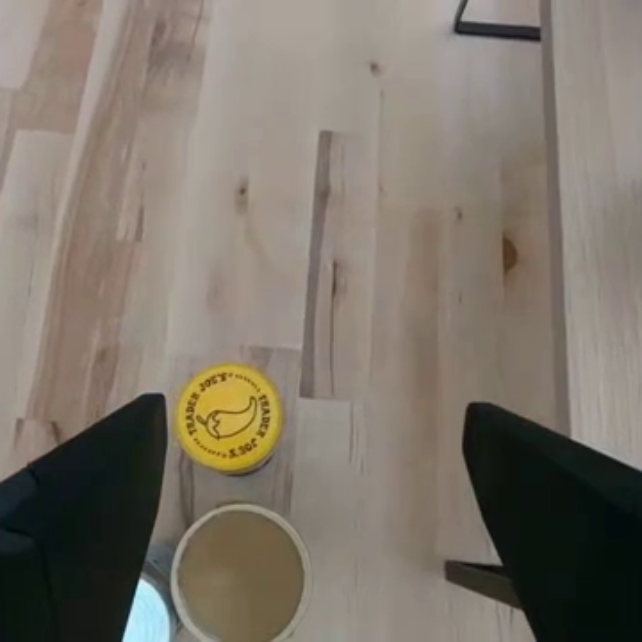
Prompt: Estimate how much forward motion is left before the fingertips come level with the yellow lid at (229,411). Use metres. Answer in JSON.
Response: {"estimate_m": 0.133}

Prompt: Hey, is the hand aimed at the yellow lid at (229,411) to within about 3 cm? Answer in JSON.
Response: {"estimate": false}

